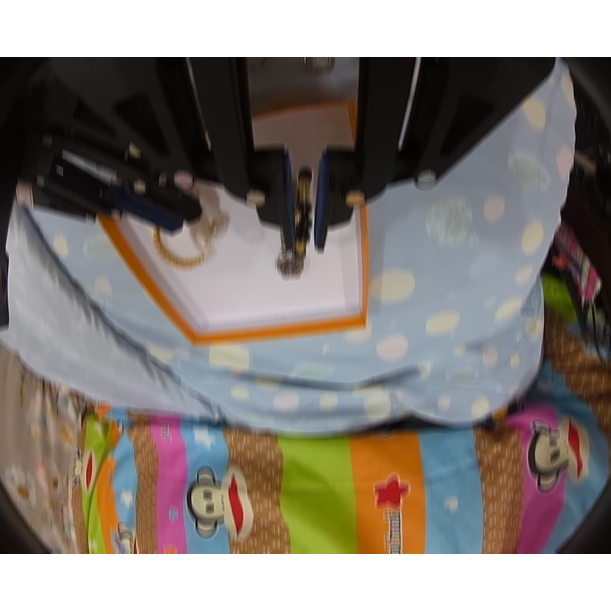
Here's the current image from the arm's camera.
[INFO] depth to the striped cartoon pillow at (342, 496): 34.2cm
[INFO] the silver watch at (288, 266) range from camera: 20.9cm
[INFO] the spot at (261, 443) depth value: 44.3cm
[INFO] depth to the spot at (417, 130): 5.3cm
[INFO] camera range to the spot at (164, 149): 5.3cm
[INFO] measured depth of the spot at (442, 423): 38.6cm
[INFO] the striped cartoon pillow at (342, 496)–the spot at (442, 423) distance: 25.0cm
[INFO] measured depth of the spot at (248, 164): 6.3cm
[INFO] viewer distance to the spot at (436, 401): 38.5cm
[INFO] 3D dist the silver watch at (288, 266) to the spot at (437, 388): 38.4cm
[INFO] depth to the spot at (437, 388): 39.0cm
